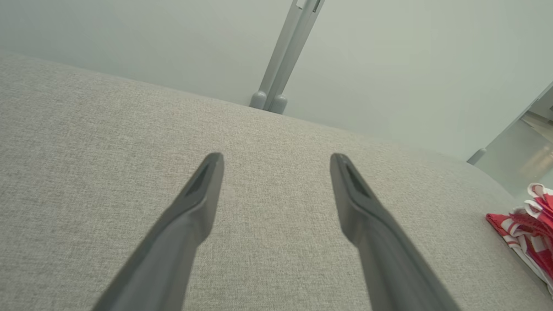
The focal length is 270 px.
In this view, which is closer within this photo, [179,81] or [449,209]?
[449,209]

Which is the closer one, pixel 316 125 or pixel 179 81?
pixel 316 125

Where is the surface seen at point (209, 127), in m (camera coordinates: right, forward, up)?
(-0.072, 0.291, 0.031)

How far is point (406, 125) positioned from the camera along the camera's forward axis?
35.39 inches

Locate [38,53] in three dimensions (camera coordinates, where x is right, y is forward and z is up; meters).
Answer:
(-0.482, 0.507, 0.207)

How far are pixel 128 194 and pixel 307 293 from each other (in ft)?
0.478

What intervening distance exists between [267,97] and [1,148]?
581 millimetres

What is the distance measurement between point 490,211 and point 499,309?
0.676 feet

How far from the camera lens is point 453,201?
0.389 m

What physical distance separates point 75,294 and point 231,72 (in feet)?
1.869

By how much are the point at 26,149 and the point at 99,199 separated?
0.228ft

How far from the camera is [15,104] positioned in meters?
0.209

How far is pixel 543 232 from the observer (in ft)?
1.049

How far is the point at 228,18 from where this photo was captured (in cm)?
55.5

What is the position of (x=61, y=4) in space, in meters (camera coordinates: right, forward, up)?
(-0.399, 0.462, 0.282)

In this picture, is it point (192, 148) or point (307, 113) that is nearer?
point (192, 148)

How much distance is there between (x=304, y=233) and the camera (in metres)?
0.228

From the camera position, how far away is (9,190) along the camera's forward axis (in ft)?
0.519

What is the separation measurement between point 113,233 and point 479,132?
3.973ft

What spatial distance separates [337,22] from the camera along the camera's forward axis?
2.035 ft

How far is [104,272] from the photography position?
0.493ft

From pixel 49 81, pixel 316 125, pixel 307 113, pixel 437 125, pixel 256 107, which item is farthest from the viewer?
pixel 437 125

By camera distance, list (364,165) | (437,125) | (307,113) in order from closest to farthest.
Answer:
(364,165) → (307,113) → (437,125)
